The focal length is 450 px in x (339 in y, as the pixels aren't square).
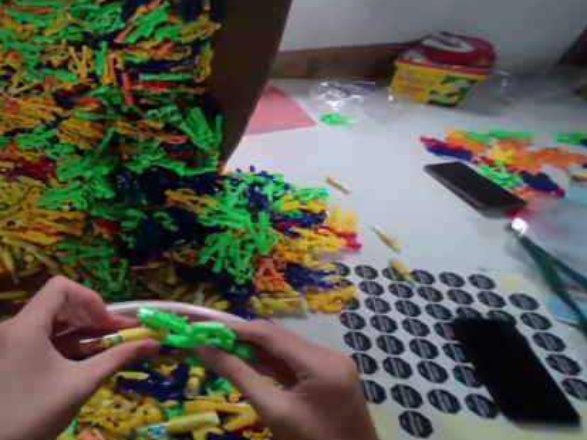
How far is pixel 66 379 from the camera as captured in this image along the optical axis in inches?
9.18

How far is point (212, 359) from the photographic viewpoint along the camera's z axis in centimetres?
29.6

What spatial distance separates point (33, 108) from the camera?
2.120ft

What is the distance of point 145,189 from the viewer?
2.179ft

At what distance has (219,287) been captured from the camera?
0.627 meters

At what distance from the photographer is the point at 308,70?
47.75 inches

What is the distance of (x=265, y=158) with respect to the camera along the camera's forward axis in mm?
923

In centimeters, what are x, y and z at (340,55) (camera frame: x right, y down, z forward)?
(11.5, -56.1, 121.5)

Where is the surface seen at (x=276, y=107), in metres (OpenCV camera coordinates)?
(-0.041, -0.360, 1.099)

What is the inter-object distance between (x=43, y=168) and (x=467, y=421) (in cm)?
67.6

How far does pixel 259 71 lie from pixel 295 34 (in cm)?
60.6

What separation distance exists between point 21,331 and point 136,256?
36.7cm

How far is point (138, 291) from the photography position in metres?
0.589

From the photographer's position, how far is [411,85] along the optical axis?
121.2 centimetres

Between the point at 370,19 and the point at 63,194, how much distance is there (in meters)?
0.917

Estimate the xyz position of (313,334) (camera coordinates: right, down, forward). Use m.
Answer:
(0.016, 0.192, 0.638)

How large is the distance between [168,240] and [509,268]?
50.0 centimetres
